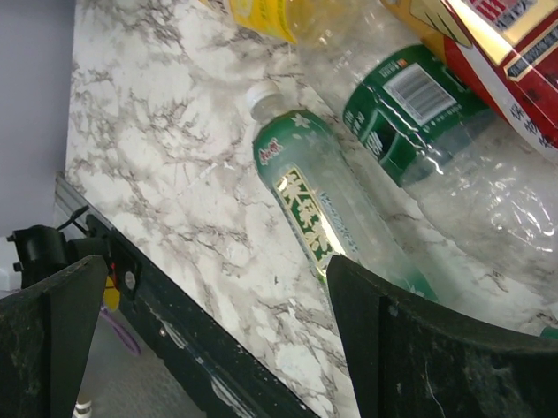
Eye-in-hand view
The green-tea bottle @ x=314, y=208 lies at roughly 25.4 cm from the camera.
The green-tea bottle @ x=314, y=208 is positioned to the gripper's right.
